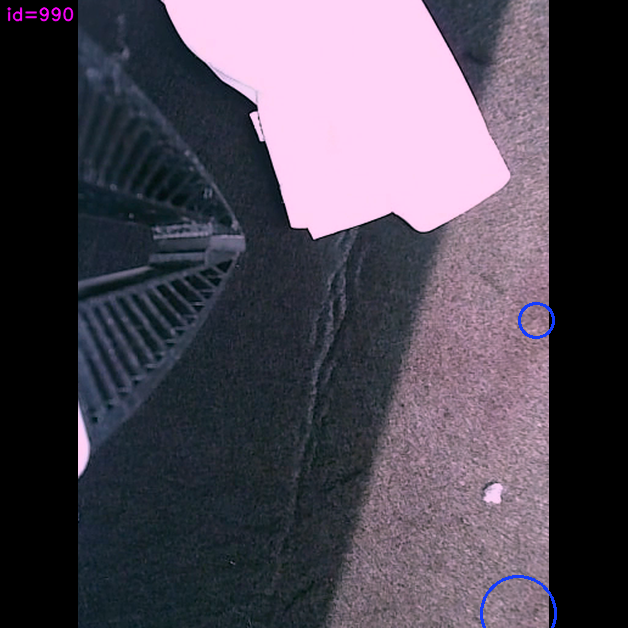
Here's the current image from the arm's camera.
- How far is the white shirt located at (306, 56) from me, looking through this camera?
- Roughly 23.6 centimetres
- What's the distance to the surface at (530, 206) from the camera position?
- Roughly 24.6 centimetres
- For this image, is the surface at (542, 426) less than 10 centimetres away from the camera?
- No
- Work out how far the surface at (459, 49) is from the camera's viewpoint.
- Roughly 24.5 centimetres
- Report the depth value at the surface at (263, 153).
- Roughly 26.2 centimetres
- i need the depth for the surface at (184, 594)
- Roughly 29.3 centimetres
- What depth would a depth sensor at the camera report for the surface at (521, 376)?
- Roughly 25.5 centimetres
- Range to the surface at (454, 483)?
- Roughly 26.6 centimetres
